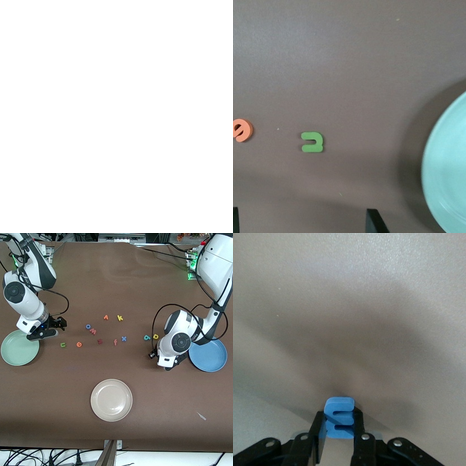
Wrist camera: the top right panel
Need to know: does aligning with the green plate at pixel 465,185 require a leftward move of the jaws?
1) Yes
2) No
2
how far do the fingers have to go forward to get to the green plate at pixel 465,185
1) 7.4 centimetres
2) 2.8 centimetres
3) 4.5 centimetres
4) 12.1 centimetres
1
